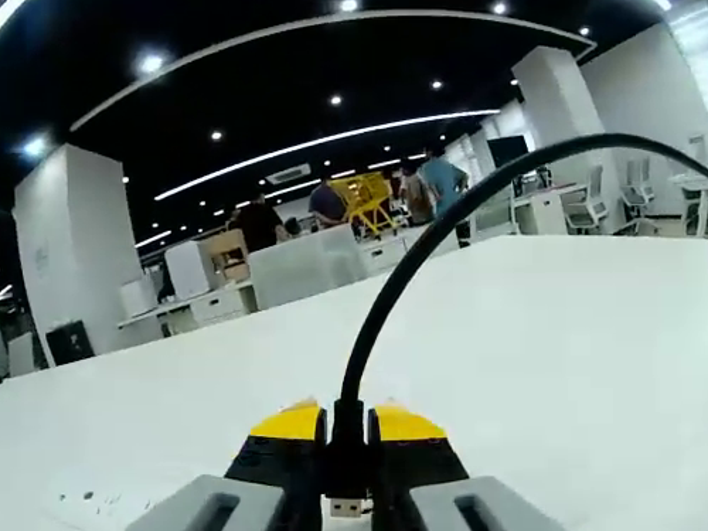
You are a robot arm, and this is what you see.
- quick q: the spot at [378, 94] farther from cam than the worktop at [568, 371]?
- yes
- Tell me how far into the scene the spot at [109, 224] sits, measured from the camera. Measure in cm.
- 222.7 cm
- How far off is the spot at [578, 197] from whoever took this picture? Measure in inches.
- 89.6 in
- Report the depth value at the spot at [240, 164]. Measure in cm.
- 445.1 cm
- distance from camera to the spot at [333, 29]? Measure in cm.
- 232.4 cm
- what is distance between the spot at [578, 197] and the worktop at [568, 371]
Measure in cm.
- 304.6 cm
